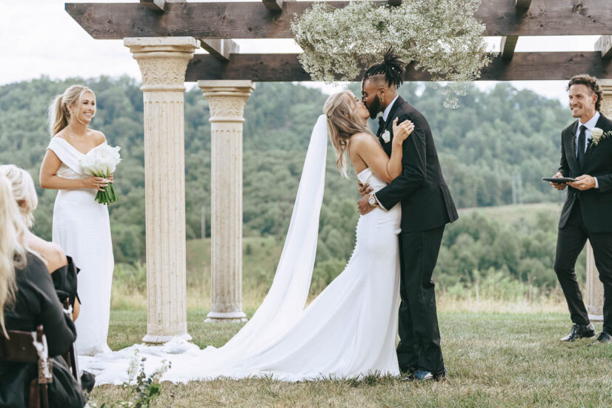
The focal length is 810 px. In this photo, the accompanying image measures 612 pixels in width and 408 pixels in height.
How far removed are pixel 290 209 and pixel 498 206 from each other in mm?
10640

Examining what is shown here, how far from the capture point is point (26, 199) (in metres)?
3.36

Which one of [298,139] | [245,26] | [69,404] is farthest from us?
[298,139]

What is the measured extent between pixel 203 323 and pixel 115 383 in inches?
138

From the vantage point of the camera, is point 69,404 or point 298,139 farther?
point 298,139

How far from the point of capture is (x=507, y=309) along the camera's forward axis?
42.9 feet

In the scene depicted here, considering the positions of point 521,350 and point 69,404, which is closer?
point 69,404

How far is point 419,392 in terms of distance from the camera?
5394 mm

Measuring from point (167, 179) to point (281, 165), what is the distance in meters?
29.8

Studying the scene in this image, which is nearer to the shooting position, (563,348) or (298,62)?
(563,348)

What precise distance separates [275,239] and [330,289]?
3068 cm

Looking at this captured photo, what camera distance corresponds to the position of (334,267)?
101ft

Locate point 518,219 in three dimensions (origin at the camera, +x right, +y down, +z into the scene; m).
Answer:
(10.49, 0.77, 40.08)

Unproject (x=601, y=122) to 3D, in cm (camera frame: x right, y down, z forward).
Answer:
(276, -76, 757)

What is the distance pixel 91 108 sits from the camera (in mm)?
6599

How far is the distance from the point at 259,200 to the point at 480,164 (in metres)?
11.5

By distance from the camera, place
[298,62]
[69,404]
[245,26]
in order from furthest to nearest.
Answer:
[298,62] > [245,26] > [69,404]

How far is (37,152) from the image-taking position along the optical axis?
31.3 meters

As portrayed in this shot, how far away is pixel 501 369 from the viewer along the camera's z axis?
6.21 m

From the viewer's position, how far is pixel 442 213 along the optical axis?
5931 mm

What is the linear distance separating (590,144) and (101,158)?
4434 millimetres

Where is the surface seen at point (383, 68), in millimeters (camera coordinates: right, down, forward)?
(583, -1020, 6112)

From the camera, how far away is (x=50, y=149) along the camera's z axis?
256 inches
